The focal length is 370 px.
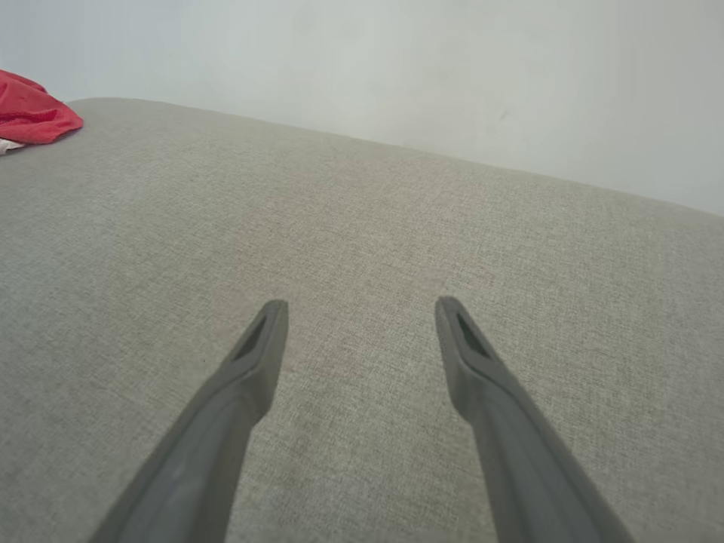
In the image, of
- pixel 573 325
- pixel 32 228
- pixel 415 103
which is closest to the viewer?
pixel 573 325

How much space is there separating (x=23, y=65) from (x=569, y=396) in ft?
3.779

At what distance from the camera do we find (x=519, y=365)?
0.513 feet

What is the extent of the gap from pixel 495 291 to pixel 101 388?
0.190 meters

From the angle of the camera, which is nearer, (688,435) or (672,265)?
(688,435)

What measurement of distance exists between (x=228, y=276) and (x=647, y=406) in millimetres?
206

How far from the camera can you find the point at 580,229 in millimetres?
238

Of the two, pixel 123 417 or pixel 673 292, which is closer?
pixel 123 417

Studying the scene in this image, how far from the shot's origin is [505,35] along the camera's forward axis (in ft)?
1.326

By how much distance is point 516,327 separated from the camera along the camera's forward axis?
17.2 cm

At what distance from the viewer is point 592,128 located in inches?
16.07

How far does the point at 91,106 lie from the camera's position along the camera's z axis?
1.544ft

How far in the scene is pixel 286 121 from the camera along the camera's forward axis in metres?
0.592

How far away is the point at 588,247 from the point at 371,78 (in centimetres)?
38.3

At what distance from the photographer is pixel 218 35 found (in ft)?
1.860

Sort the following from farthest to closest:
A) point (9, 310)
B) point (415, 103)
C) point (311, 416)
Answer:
point (415, 103)
point (9, 310)
point (311, 416)

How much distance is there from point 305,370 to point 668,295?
0.637ft

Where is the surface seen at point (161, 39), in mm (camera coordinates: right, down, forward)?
(-320, -369, 618)

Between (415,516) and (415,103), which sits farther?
(415,103)

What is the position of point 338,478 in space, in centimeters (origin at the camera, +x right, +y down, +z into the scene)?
(-0.8, 7.4, 12.7)

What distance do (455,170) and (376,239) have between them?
0.122 metres

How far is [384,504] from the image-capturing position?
4.71 inches

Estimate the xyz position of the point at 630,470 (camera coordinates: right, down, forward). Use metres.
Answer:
(0.097, 0.072, 0.123)
